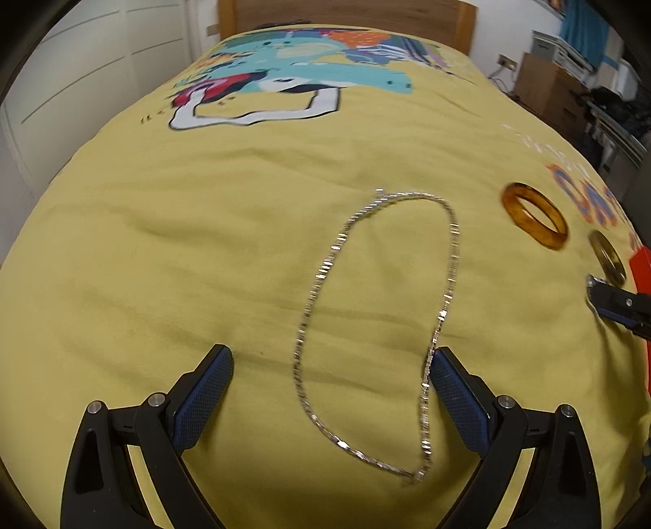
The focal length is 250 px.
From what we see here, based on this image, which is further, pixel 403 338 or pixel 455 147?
pixel 455 147

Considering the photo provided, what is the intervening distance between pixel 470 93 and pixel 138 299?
0.734 metres

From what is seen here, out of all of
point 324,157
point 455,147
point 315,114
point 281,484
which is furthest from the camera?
point 315,114

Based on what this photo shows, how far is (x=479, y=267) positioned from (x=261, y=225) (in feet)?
0.428

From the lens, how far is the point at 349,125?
0.211 m

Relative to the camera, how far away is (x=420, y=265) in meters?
0.128

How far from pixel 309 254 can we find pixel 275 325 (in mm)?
41

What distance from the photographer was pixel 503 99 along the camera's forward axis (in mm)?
530

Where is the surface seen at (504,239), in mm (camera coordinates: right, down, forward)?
(120, -26, 141)

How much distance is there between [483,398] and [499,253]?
105 millimetres

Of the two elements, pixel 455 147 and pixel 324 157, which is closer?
pixel 324 157

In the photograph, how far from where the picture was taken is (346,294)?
118 millimetres

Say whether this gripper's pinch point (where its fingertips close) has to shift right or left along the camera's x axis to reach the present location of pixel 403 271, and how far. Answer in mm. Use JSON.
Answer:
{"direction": "right", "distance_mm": 38}

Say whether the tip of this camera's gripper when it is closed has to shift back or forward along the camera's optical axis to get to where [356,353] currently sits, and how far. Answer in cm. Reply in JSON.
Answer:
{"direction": "back", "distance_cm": 2.6}

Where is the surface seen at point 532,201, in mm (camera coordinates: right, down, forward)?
(188, -71, 169)

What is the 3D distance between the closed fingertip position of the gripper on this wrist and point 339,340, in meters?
0.024

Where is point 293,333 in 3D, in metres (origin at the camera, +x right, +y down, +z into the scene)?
(-0.017, 0.025, 0.109)

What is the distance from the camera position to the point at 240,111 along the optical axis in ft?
0.790

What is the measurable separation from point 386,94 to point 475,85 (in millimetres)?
641

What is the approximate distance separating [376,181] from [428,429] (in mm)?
152

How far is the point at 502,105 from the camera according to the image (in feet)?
1.467

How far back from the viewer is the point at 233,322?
11.0cm

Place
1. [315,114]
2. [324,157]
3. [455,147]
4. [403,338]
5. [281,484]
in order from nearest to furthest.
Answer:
[281,484] < [403,338] < [324,157] < [455,147] < [315,114]

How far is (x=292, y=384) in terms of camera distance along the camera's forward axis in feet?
0.320

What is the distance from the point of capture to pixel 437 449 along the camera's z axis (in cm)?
8.2

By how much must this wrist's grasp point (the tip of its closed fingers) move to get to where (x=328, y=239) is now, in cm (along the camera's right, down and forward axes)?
(-0.1, -5.5, 0.4)

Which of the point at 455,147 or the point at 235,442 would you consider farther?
the point at 455,147
